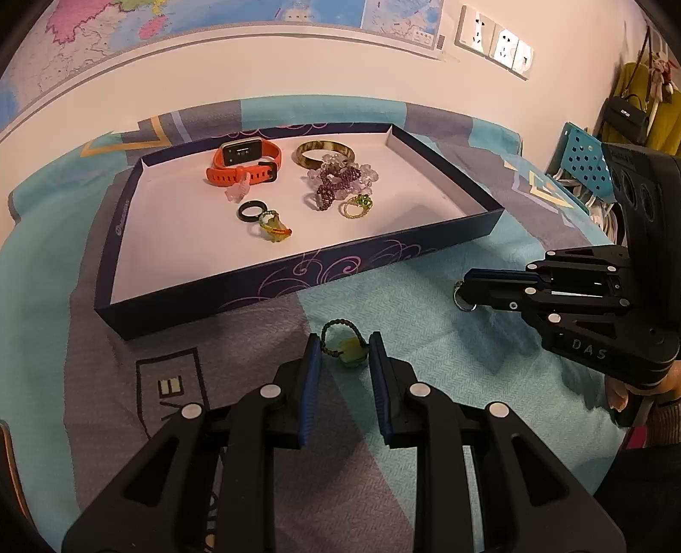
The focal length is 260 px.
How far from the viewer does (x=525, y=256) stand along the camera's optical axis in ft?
0.667

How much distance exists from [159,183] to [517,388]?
0.334 m

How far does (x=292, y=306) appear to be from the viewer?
0.144 m

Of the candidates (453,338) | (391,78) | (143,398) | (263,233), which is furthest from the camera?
(391,78)

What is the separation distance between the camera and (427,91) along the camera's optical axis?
0.351m

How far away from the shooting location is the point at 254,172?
19.9 centimetres

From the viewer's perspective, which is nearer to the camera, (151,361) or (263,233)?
(151,361)

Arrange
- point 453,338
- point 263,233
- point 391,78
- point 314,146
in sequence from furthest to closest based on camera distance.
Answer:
point 391,78 > point 314,146 > point 263,233 > point 453,338

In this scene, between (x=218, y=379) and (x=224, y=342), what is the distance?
0.020m

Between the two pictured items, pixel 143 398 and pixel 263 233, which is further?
pixel 263 233

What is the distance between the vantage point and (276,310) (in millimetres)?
141

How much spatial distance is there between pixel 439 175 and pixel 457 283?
0.139 meters

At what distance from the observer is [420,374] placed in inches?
5.01

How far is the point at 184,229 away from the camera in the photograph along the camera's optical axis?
0.547 feet

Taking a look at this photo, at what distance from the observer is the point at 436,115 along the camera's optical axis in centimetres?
37.6

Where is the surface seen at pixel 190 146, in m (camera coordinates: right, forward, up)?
(-0.149, 0.207, 0.128)

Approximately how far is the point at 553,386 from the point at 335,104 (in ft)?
1.309

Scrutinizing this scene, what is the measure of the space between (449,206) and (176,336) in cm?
24.5

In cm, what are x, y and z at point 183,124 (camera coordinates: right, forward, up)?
(-19.9, 24.7, 19.1)

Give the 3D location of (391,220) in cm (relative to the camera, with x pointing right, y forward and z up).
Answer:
(4.1, 20.2, 4.4)

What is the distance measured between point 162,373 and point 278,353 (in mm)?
64

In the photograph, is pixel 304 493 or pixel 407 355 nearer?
pixel 304 493

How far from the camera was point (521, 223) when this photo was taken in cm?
24.1
